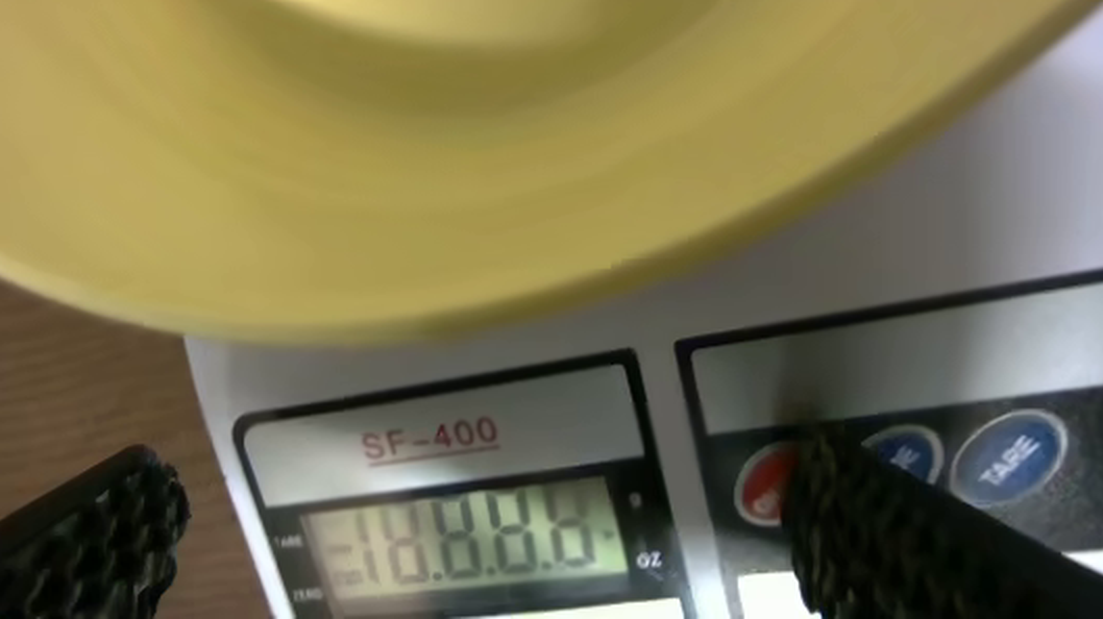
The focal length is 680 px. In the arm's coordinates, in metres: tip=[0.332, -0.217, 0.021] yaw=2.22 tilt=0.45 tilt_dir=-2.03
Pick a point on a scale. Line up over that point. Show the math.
Scale: pixel (522, 472)
Where the gripper would land: (490, 459)
Error right in the image ≈ 0.005 m
Error up in the image ≈ -0.001 m
Image right, in the arm's axes = (cos(yaw), sin(yaw)) = (cos(2.22), sin(2.22)) = (-0.605, 0.797)
Image up, in the arm's axes = (-sin(yaw), cos(yaw)) = (-0.797, -0.605)
Move = error right * image right + error up * image up = 0.005 * (-0.605, 0.797) + (-0.001) * (-0.797, -0.605) = (-0.002, 0.005) m
Goal = tip + move = (0.332, -0.217) + (-0.002, 0.005) = (0.330, -0.212) m
Distance to move = sqrt((-0.002)^2 + 0.005^2) = 0.005 m
Lined up before the move (within 0.02 m)? 0.005 < 0.02, so yes
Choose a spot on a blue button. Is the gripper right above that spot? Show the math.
Blue button: pixel (1012, 453)
Where the gripper would land: (490, 459)
Error right in the image ≈ 0.071 m
Error up in the image ≈ 0.008 m
Image right, in the arm's axes = (cos(yaw), sin(yaw)) = (cos(2.22), sin(2.22)) = (-0.605, 0.797)
Image up, in the arm's axes = (-sin(yaw), cos(yaw)) = (-0.797, -0.605)
Move = error right * image right + error up * image up = 0.071 * (-0.605, 0.797) + 0.008 * (-0.797, -0.605) = (-0.049, 0.052) m
Goal = tip + move = (0.332, -0.217) + (-0.049, 0.052) = (0.283, -0.165) m
Distance to move = sqrt((-0.049)^2 + 0.052^2) = 0.071 m
Lined up (within 0.02 m)? 0.071 >= 0.02, so no
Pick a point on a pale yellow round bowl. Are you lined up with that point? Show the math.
Pale yellow round bowl: pixel (332, 107)
Where the gripper would land: (490, 459)
Error right in the image ≈ -0.014 m
Error up in the image ≈ 0.051 m
Image right, in the arm's axes = (cos(yaw), sin(yaw)) = (cos(2.22), sin(2.22)) = (-0.605, 0.797)
Image up, in the arm's axes = (-sin(yaw), cos(yaw)) = (-0.797, -0.605)
Move = error right * image right + error up * image up = -0.014 * (-0.605, 0.797) + 0.051 * (-0.797, -0.605) = (-0.032, -0.042) m
Goal = tip + move = (0.332, -0.217) + (-0.032, -0.042) = (0.300, -0.259) m
Distance to move = sqrt((-0.032)^2 + (-0.042)^2) = 0.053 m
Lined up (within 0.02 m)? 0.053 >= 0.02, so no
